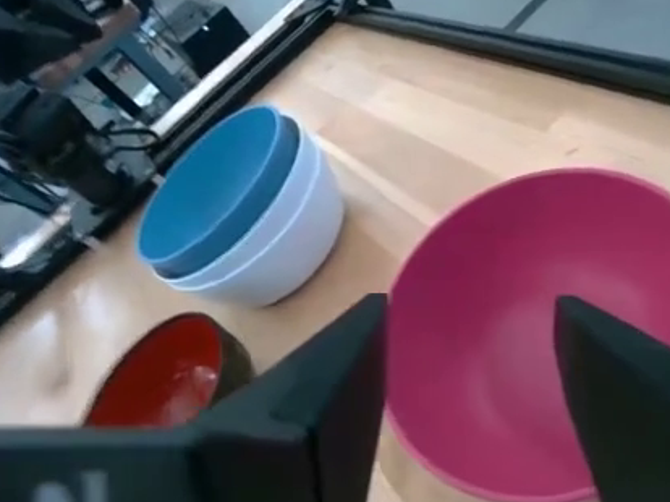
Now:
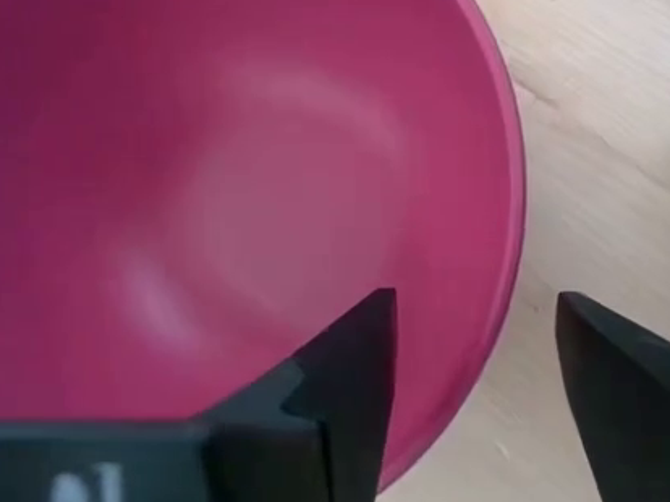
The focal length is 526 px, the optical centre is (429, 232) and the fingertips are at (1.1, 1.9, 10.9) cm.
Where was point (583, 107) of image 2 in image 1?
out of view
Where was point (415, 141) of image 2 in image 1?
[654, 299]
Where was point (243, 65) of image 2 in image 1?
[553, 266]
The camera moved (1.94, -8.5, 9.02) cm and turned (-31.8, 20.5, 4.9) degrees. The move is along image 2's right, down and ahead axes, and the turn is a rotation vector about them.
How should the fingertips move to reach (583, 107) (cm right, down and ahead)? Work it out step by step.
Same point in image 1: out of view, so can't triangulate
Estimated depth ≈ 17.2 cm
Right of the camera = (x - centre x) × depth / focal length = (583 - 429) × 17.2 / 526 = 5.0 cm
Down from the camera = (y - centre y) × depth / focal length = (107 - 232) × 17.2 / 526 = -4.1 cm
From the fingertips = (right, down, depth) - fingertips = (5.0, -4.1, 17.2) - (1.1, 1.9, 10.9) = (3.9, -6.0, 6.3) cm
If I closed now, would that point be between the fingertips? no
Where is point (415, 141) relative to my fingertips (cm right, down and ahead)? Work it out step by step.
Same point in image 1: (654, 299)
Lens distortion: small
Without the rotation = (654, 299) rotated by (31.8, -20.5, -4.9) degrees = (452, -16)
Parallax in y = -16 - 141 = -157 px
Pixels from centre = -16 - 232 = -248 px
Depth = (focal length × move down - pixels from centre × move ahead) / parallax = (526 × (-8.5) - (-248) × 9.02) / (-157) = (-4471 - (-2236.96)) / (-157) = -2234.04 / (-157) = 14.2 cm
Right of the camera = (x - centre x) × depth / focal length = (415 - 429) × 14.2 / 526 = -0.4 cm
Down from the camera = (y - centre y) × depth / focal length = (141 - 232) × 14.2 / 526 = -2.5 cm
From the fingertips = (right, down, depth) - fingertips = (-0.4, -2.5, 14.2) - (1.1, 1.9, 10.9) = (-1.5, -4.4, 3.3) cm
If I closed now, would that point be between the fingertips? no
